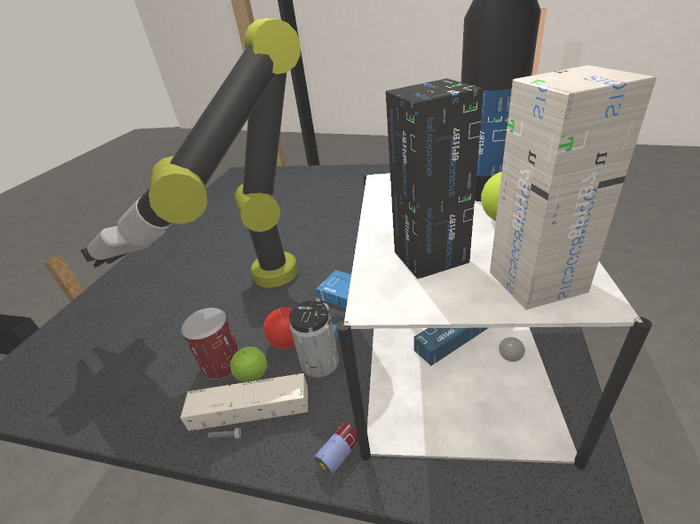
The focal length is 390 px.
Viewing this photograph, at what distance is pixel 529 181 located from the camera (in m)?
0.334

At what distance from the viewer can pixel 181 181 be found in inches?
22.34

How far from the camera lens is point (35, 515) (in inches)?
52.87

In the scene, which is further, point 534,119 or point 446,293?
point 446,293

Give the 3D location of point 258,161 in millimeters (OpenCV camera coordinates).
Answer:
(-176, -192, 744)

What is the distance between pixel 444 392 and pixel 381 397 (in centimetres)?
9.9

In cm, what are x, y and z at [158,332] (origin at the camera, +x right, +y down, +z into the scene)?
(-39.9, 14.6, 80.6)

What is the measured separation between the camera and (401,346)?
69.4cm

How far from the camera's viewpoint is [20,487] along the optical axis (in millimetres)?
1433

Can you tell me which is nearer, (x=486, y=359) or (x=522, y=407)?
(x=522, y=407)

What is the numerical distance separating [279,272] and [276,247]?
2.24 inches

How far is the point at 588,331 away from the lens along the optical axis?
5.679 ft

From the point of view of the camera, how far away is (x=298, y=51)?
0.661m

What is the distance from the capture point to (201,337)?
2.043 ft

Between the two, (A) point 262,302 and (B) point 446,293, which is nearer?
(B) point 446,293

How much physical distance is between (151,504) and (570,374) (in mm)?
1416

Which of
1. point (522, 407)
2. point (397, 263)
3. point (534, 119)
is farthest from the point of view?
point (522, 407)

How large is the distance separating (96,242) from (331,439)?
1.635 ft

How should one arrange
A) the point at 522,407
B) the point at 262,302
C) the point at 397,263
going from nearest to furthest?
the point at 397,263, the point at 522,407, the point at 262,302

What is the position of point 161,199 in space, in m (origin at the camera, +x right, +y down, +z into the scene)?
(-0.277, -0.091, 0.570)

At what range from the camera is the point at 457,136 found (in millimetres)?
365

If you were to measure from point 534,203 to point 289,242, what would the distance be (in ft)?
2.538

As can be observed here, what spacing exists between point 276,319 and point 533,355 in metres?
0.442
